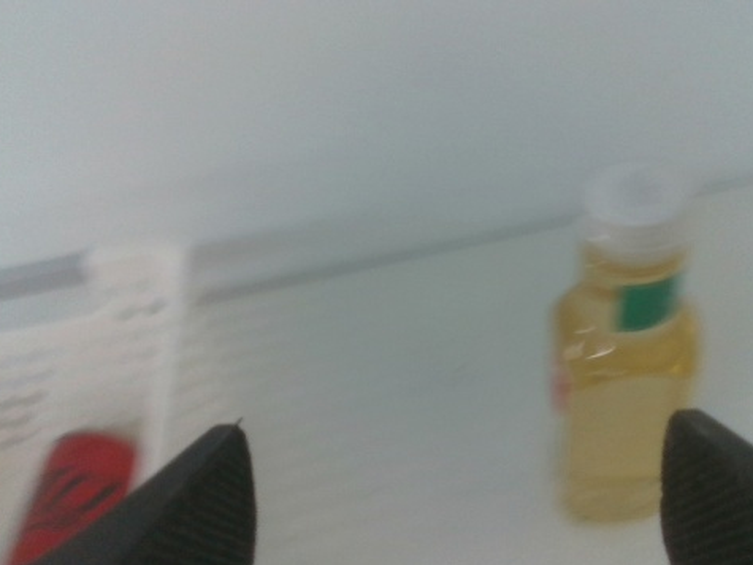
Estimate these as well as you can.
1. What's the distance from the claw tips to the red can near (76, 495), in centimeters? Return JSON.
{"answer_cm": 34.6}
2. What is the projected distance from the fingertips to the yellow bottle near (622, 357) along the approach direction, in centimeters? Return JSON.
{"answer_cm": 17.4}
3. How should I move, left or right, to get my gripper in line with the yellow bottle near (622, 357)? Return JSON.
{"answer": "right"}
